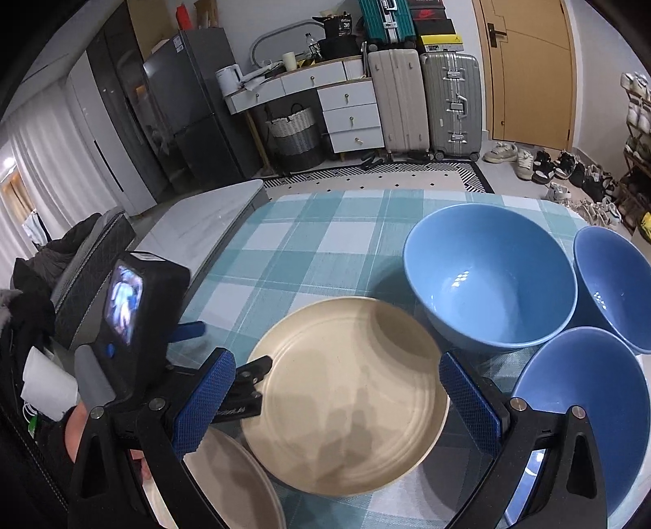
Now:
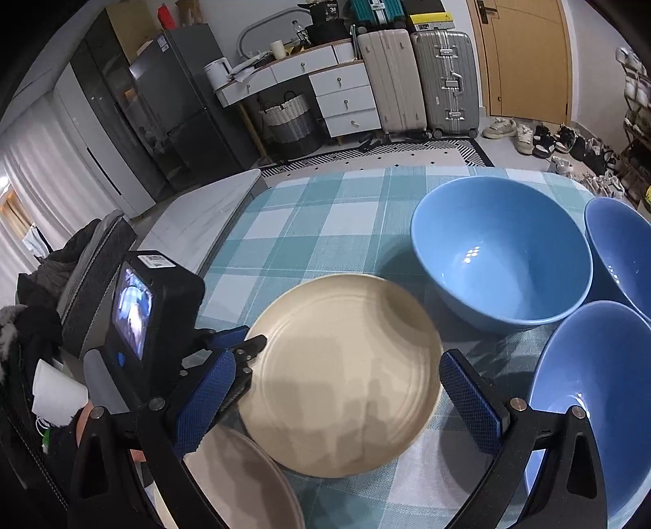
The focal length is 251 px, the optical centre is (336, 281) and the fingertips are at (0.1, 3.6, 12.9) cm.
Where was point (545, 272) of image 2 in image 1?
[531, 298]
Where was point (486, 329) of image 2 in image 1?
[471, 351]
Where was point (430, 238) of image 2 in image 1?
[422, 260]
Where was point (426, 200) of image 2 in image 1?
[421, 224]
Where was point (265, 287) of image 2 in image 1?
[261, 298]
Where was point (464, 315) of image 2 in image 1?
[450, 337]
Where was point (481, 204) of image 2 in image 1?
[474, 229]
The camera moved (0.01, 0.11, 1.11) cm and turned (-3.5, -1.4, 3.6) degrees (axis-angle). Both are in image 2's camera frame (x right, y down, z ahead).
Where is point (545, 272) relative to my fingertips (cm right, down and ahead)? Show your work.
Match in image 1: (531, 298)
Lens distortion: too large to triangulate
Depth ≈ 18.2 cm
Right of the camera ≈ 20.5 cm
Down from the camera ≈ -0.9 cm
From the fingertips = (right, down, depth) - fingertips = (20.5, -0.9, 18.2) - (0.1, 3.6, 12.9) = (20.4, -4.5, 5.3) cm
Between the fingers? no
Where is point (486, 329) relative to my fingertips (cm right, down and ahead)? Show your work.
Match in image 1: (471, 351)
Lens distortion: too large to triangulate
Depth ≈ 17.3 cm
Right of the camera ≈ 12.0 cm
Down from the camera ≈ 3.8 cm
From the fingertips = (right, down, depth) - fingertips = (12.0, 3.8, 17.3) - (0.1, 3.6, 12.9) = (11.9, 0.2, 4.4) cm
Between the fingers? no
